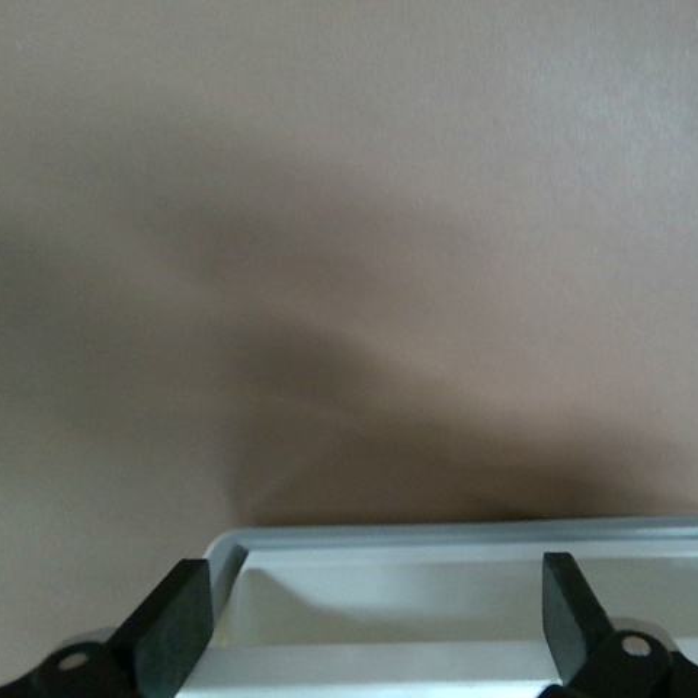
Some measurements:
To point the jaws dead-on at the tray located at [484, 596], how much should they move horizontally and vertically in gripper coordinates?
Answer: 4.5 centimeters to the right, 7.1 centimeters down.
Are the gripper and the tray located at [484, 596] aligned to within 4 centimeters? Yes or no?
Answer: No.
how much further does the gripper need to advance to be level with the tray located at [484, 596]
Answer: Roughly 11.5 centimeters.
